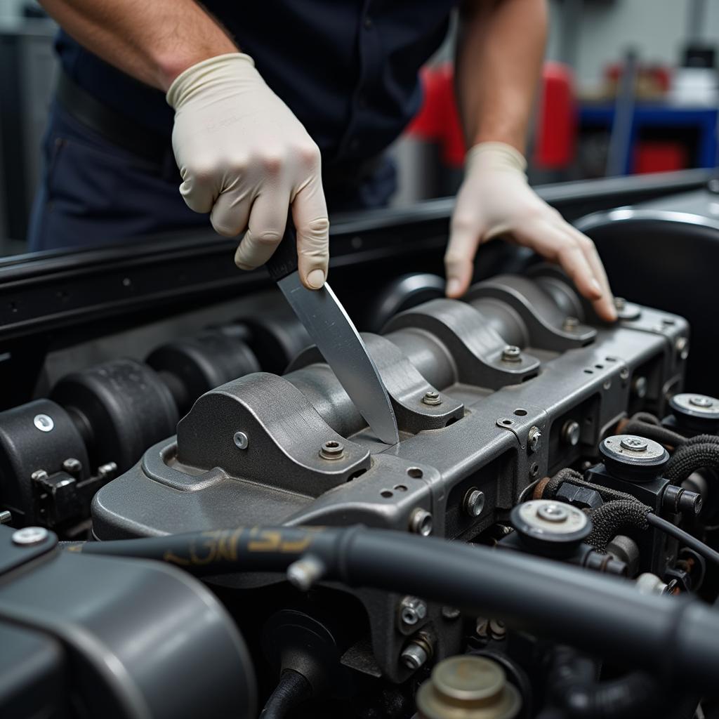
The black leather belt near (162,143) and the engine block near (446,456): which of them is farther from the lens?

The black leather belt is more distant.

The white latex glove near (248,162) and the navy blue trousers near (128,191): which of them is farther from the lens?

The navy blue trousers is more distant.

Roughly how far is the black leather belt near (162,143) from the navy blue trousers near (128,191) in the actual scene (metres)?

Best guess: 0.064 metres.

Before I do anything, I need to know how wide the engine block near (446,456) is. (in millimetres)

217 millimetres or so.

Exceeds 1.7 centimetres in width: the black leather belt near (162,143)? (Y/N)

Y.

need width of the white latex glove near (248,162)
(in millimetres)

Roughly 100 millimetres.

